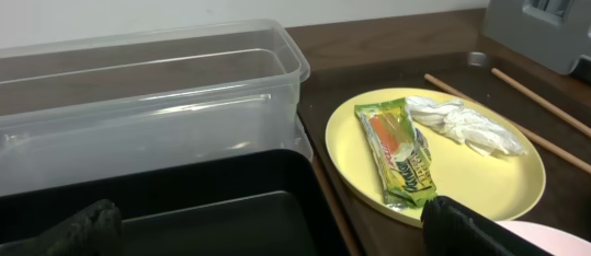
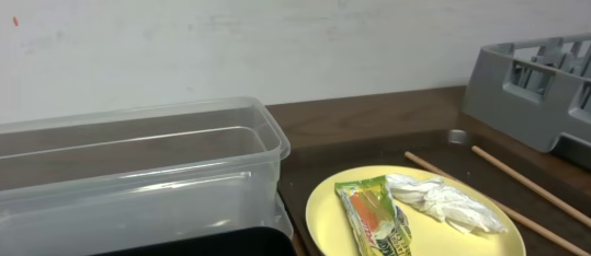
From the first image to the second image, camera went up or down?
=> up
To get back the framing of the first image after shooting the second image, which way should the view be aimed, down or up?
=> down
